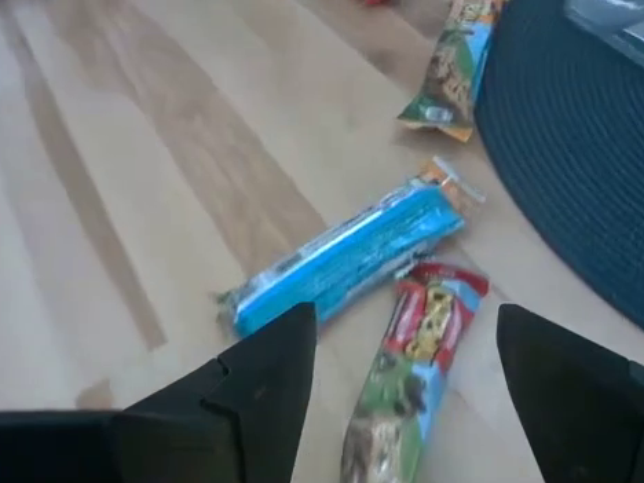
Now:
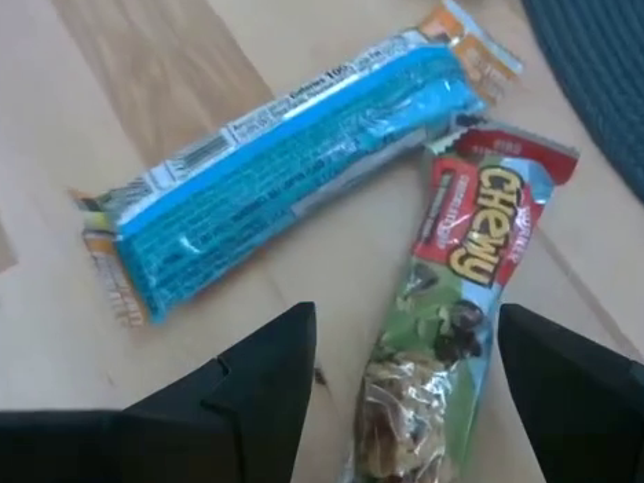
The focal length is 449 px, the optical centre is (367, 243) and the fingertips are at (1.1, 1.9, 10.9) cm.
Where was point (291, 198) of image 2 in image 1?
[344, 289]
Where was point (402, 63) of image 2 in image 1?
[410, 201]
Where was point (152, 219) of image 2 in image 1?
[256, 307]
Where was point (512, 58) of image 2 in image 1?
[478, 193]
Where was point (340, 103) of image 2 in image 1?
[372, 228]
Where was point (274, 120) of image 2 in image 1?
[331, 241]
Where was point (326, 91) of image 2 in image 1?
[363, 221]
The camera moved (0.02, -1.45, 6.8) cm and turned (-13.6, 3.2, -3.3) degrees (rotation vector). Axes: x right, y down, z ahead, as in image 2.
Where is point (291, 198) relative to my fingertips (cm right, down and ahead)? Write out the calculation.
Match in image 1: (344, 289)
Lens distortion: small
Corrected for the turn = (344, 289) rotated by (13.6, -3.2, 3.3) degrees = (319, 180)
Shift in x = 319 − 291 = 28 px
Pixels from centre = 319 − 367 = -48 px
Depth = (focal length × move right − pixels from centre × move ahead) ÷ shift = (449 × 0.02 − (-48) × 6.8) ÷ 28 = (8.98 − (-326.4)) ÷ 28 = 335.38 ÷ 28 = 12.0 cm
Right of the camera = (x − centre x) × depth ÷ focal length = (291 − 367) × 12.0 ÷ 449 = -2.0 cm
Down from the camera = (y − centre y) × depth ÷ focal length = (198 − 243) × 12.0 ÷ 449 = -1.2 cm
From the fingertips = (right, down, depth) − fingertips = (-2.0, -1.2, 12.0) − (1.1, 1.9, 10.9) = (-3.1, -3.1, 1.1) cm
If I closed now, would that point be between the fingertips? no
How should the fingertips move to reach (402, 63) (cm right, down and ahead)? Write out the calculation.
Match in image 1: (410, 201)
Lens distortion: small
Corrected for the turn = (410, 201) rotated by (13.6, -3.2, 3.3) degrees = (392, 91)
Shift in y = 91 − 63 = 28 px
Pixels from centre = 91 − 243 = -152 px
Depth = (focal length × move down − pixels from centre × move ahead) ÷ shift = (449 × (-1.45) − (-152) × 6.8) ÷ 28 = (-651.05 − (-1033.6)) ÷ 28 = 382.55 ÷ 28 = 13.7 cm
Right of the camera = (x − centre x) × depth ÷ focal length = (402 − 367) × 13.7 ÷ 449 = 1.1 cm
Down from the camera = (y − centre y) × depth ÷ focal length = (63 − 243) × 13.7 ÷ 449 = -5.5 cm
From the fingertips = (right, down, depth) − fingertips = (1.1, -5.5, 13.7) − (1.1, 1.9, 10.9) = (0.0, -7.4, 2.8) cm
If I closed now, would that point be between the fingertips? no
